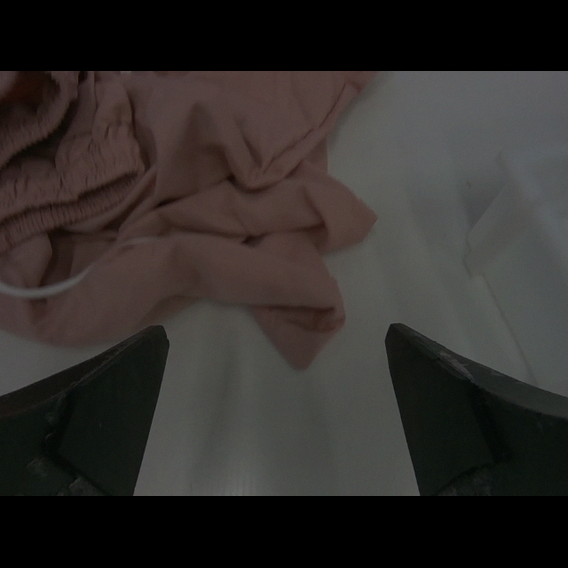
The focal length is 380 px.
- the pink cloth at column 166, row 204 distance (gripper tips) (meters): 0.138
